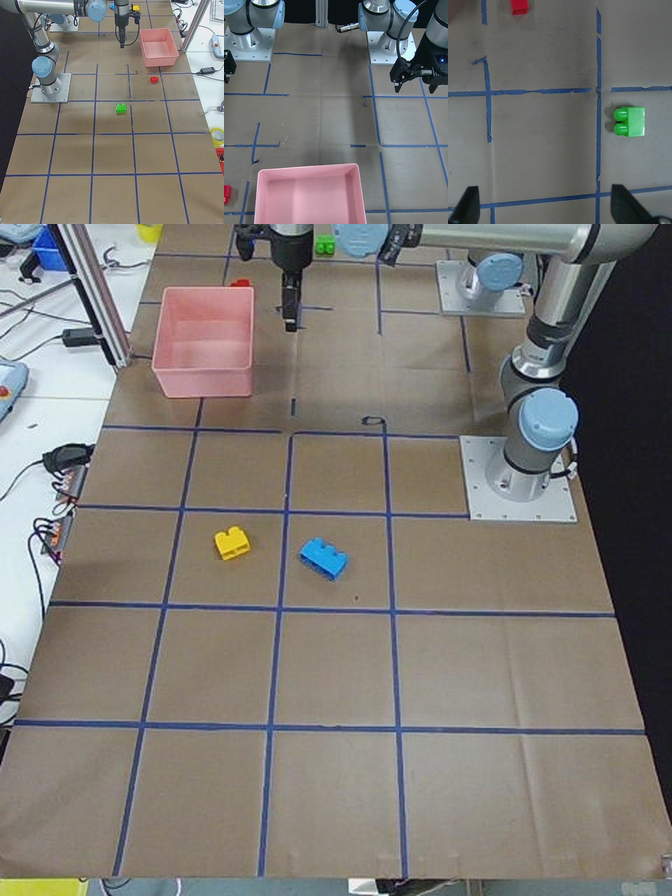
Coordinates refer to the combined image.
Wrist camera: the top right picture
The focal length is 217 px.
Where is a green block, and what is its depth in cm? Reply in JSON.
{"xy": [629, 121], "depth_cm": 45.4}
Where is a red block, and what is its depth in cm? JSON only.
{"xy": [520, 7], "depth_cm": 40.2}
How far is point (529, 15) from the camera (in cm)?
43.7
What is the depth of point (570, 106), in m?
0.47
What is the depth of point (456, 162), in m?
0.45
